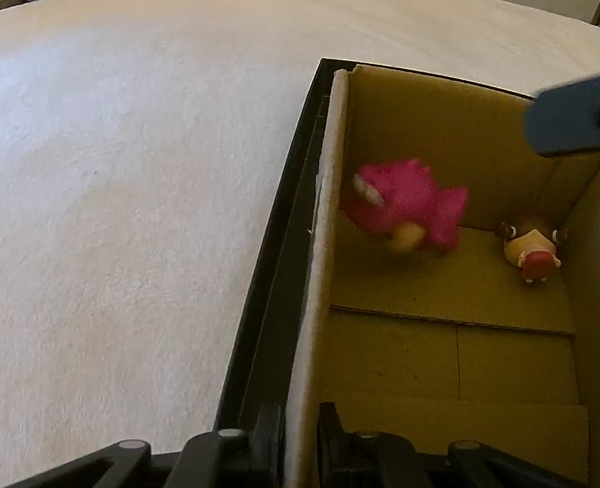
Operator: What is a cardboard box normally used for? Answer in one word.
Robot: Storage
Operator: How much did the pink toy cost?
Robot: Can't tell from the photo.
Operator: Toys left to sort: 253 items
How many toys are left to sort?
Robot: There are 253 items left to sort.
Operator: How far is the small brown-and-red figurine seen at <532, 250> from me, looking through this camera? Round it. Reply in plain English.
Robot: It's 22 cm away.
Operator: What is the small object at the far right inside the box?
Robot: A small toy figurine.
